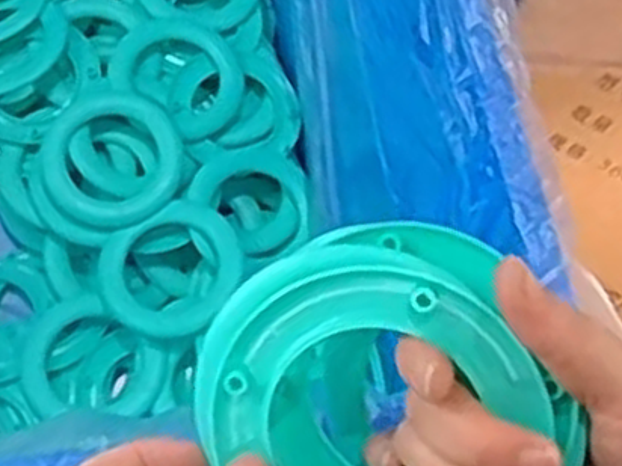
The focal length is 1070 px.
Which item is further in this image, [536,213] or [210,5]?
[210,5]

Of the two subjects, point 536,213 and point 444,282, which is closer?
point 444,282

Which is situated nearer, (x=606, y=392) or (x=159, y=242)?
(x=606, y=392)

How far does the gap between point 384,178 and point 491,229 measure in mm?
159

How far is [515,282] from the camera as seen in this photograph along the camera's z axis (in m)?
0.32

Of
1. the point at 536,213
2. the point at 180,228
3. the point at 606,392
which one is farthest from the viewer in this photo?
the point at 180,228

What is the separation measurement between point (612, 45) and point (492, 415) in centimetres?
48.3

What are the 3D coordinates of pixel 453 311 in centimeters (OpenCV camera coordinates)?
(4.4, 2.4, 33.5)

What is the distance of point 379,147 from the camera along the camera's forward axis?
666mm

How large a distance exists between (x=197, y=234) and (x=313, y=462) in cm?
42.5

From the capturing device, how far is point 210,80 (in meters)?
0.86

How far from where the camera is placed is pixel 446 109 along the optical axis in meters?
0.54

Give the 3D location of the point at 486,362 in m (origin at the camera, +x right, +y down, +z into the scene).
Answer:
(0.054, 0.040, 0.338)

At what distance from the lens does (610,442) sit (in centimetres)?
33.3

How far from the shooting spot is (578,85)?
0.81 meters

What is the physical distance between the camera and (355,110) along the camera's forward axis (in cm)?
70.7

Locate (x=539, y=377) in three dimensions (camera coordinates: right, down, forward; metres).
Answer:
(0.069, 0.044, 0.336)

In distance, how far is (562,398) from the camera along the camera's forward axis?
0.34m

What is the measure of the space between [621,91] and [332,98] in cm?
21.2

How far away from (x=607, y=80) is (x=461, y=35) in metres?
0.31

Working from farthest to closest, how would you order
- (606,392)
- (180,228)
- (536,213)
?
(180,228) → (536,213) → (606,392)

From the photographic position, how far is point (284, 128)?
0.85m

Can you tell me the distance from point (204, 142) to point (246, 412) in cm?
49.9
